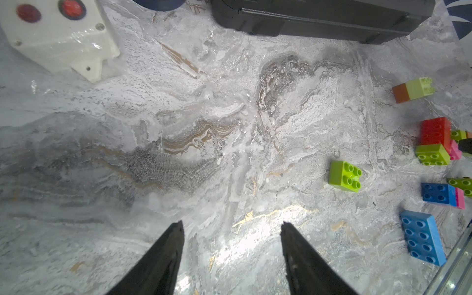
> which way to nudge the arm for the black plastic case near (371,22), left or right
My answer: right.
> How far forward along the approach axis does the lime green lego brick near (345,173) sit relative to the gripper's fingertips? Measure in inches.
4.3 inches from the fingertips.
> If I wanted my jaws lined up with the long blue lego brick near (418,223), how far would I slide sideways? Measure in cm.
I'd say 28.0 centimetres right.
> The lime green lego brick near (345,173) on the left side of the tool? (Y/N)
N
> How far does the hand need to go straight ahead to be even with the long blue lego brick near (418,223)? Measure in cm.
About 10.5 centimetres.
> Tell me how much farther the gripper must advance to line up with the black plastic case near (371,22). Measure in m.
Approximately 0.217 metres.
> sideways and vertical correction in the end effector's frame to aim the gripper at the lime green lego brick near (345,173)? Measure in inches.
You'd move 5.8 inches right and 1.8 inches down.
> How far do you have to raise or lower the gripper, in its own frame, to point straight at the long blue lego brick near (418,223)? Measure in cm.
Move 13.0 centimetres down.
